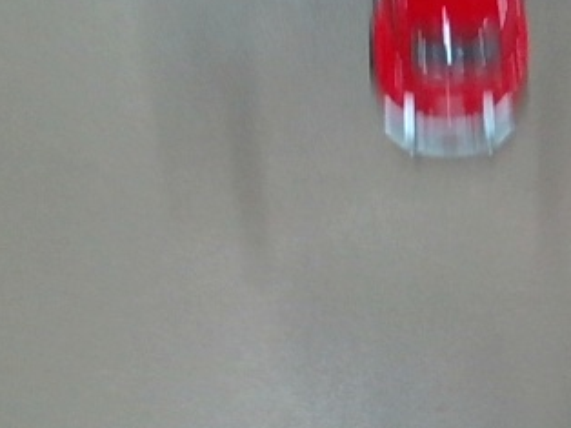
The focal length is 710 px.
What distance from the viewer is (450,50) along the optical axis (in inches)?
6.80

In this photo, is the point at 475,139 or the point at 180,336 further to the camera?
the point at 180,336

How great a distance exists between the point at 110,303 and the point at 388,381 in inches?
3.57

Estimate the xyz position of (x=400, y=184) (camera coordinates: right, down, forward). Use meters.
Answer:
(0.035, -0.009, 0.213)

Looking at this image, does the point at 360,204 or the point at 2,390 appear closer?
the point at 360,204

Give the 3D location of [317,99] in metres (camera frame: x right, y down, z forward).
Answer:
(0.010, -0.034, 0.212)

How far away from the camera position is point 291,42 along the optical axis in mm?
211

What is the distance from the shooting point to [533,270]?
21.2 centimetres

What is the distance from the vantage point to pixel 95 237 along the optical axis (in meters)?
0.23

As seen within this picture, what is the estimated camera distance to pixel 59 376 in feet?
0.77

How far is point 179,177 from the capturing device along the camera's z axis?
0.22 meters

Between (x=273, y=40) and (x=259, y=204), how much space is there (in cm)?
4.9

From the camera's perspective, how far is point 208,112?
0.22 metres

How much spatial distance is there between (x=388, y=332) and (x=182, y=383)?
0.222 feet

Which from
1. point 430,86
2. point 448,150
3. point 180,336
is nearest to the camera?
point 430,86

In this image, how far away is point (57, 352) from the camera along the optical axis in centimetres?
23.5

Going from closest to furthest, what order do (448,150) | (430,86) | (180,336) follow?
(430,86) < (448,150) < (180,336)

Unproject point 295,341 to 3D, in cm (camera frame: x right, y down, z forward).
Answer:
(0.4, 4.0, 22.5)

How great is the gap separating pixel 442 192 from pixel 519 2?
63mm

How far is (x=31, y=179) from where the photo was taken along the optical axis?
0.23 meters

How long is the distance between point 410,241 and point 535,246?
39mm

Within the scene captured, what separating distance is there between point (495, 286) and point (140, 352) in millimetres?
114
